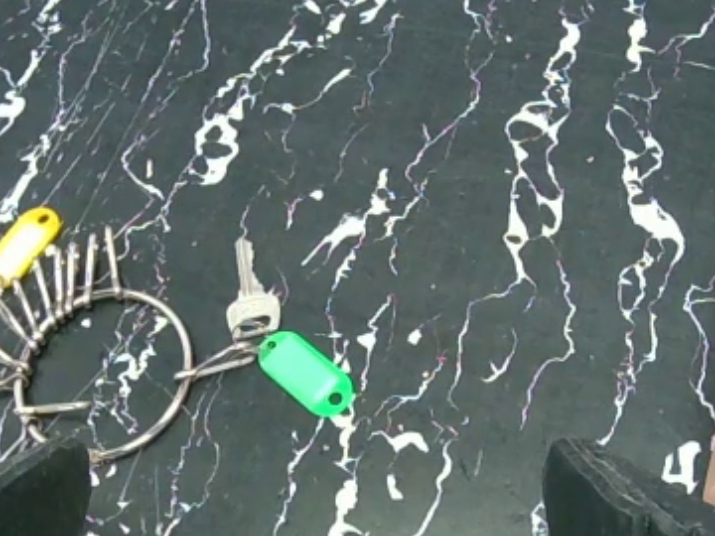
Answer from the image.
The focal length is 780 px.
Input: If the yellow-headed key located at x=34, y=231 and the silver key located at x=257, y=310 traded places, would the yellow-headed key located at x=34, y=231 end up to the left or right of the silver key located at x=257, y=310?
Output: right
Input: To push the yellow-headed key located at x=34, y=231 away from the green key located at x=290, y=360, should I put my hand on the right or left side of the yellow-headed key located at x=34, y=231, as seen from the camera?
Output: right
